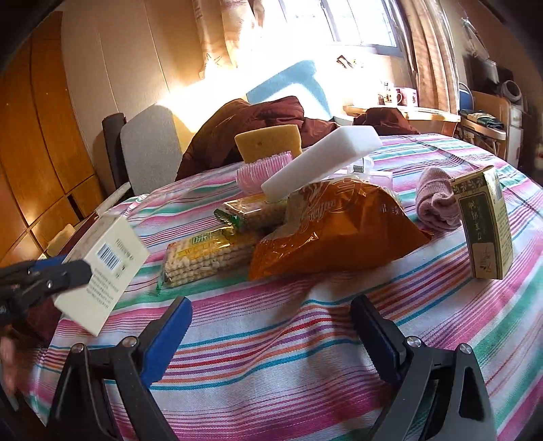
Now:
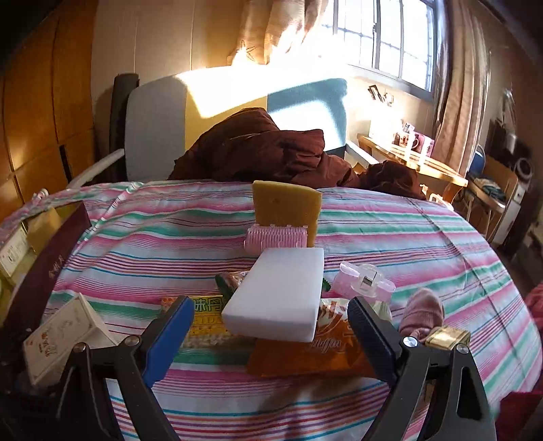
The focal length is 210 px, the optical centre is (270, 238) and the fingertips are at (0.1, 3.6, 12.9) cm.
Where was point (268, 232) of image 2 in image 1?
[255, 164]
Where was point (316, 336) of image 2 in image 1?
[309, 212]
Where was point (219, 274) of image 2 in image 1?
[217, 210]
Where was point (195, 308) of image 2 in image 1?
[197, 241]
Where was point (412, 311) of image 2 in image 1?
[422, 186]
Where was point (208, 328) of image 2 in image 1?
[208, 250]
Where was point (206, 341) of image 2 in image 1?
[207, 266]
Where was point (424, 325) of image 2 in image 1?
[438, 193]
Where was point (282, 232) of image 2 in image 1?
[268, 160]
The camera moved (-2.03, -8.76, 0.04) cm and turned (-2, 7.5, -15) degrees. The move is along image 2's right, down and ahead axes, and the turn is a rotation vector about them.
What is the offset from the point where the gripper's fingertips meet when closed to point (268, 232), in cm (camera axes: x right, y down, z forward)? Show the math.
Match in image 1: (255, 164)
Lens distortion: small
Without the rotation = (255, 164) rotated by (2, -7.5, 15) degrees = (248, 150)
Shift in y = 150 - 232 = -82 px
Pixels from centre = 150 - 238 = -88 px
Depth = (focal length * move down - pixels from centre * move ahead) / shift = (210 * (-8.76) - (-88) * 0.04) / (-82) = (-1839.6 - (-3.52)) / (-82) = -1836.08 / (-82) = 22.4 cm
Right of the camera = (x - centre x) * depth / focal length = (268 - 270) * 22.4 / 210 = -0.2 cm
Down from the camera = (y - centre y) * depth / focal length = (232 - 238) * 22.4 / 210 = -0.6 cm
Offset = (right, down, depth) - fingertips = (-0.2, -0.6, 22.4) - (0.1, 3.6, 12.9) = (-0.3, -4.2, 9.5) cm
Between the fingers? no
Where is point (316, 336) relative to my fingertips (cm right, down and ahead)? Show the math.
Match in image 1: (309, 212)
Lens distortion: too large to triangulate
Depth by eye ≈ 13.6 cm
Right of the camera ≈ 3.3 cm
Down from the camera ≈ 7.0 cm
Offset = (right, down, depth) - fingertips = (3.3, 7.0, 13.6) - (0.1, 3.6, 12.9) = (3.2, 3.4, 0.7) cm
Between the fingers? no
